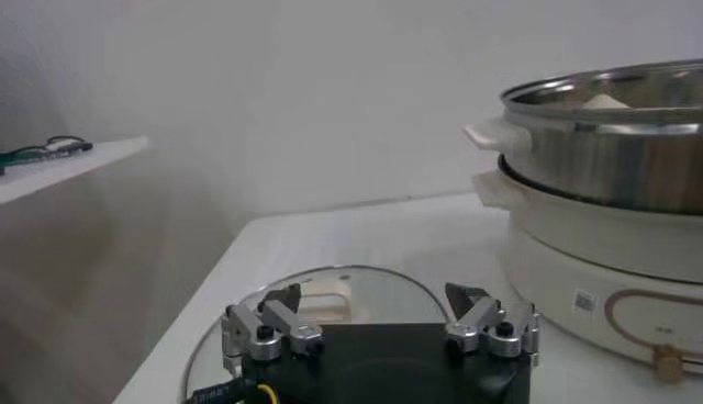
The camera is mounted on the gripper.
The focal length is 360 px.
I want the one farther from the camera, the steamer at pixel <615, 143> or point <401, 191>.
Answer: point <401, 191>
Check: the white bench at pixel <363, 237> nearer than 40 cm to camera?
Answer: no
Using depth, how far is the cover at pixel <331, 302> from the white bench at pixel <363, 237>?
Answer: 24.3 cm
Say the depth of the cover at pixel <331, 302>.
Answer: 37.9 cm
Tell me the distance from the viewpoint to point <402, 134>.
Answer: 68.8 cm
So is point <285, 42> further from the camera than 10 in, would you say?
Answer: yes
